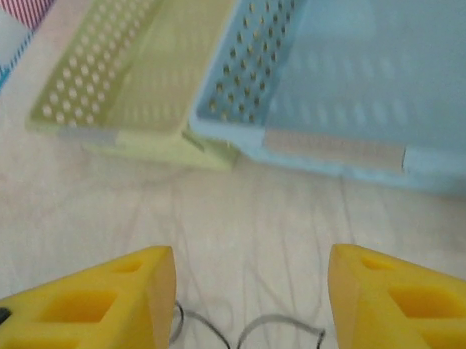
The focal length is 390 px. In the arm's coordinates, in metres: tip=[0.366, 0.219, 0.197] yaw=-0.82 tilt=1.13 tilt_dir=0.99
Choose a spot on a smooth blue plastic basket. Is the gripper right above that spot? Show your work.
Smooth blue plastic basket: pixel (392, 51)
Where the gripper would land: (391, 337)
Offset right in the image ≈ 0.045 m
Offset up in the image ≈ 0.196 m
Image right, in the arm's axes = (cos(yaw), sin(yaw)) = (cos(-0.82), sin(-0.82)) = (0.682, -0.731)
Image up, in the arm's axes = (-sin(yaw), cos(yaw)) = (0.731, 0.682)
Move = offset right × image right + offset up × image up = 0.045 × (0.682, -0.731) + 0.196 × (0.731, 0.682) = (0.174, 0.101) m
Goal = tip + move = (0.366, 0.219) + (0.174, 0.101) = (0.540, 0.320) m
Length of the move = √(0.174² + 0.101²) = 0.201 m
Lined up (within 0.02 m)? 0.201 ≥ 0.02, so no
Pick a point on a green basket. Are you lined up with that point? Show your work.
Green basket: pixel (119, 93)
Where the gripper would land: (391, 337)
Offset right in the image ≈ -0.253 m
Offset up in the image ≈ 0.265 m
Image right, in the arm's axes = (cos(yaw), sin(yaw)) = (cos(-0.82), sin(-0.82)) = (0.682, -0.731)
Image up, in the arm's axes = (-sin(yaw), cos(yaw)) = (0.731, 0.682)
Move = offset right × image right + offset up × image up = -0.253 × (0.682, -0.731) + 0.265 × (0.731, 0.682) = (0.021, 0.366) m
Goal = tip + move = (0.366, 0.219) + (0.021, 0.366) = (0.387, 0.585) m
Length of the move = √(0.021² + 0.366²) = 0.367 m
Lined up (within 0.02 m)? 0.367 ≥ 0.02, so no
